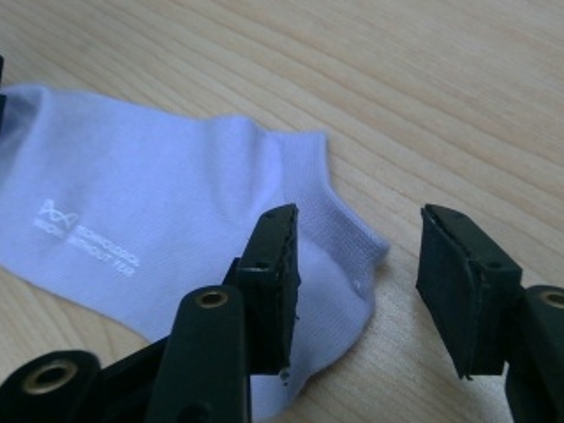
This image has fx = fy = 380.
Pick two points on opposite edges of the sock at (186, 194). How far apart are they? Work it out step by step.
True span ≈ 8.0 cm
Opposite edges: (113, 318), (233, 116)
Span in the image = sqrt((233 - 113)^2 + (318 - 116)^2) = 235 px
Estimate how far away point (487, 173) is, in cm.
13.3
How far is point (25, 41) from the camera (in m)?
0.201
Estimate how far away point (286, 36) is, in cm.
17.6
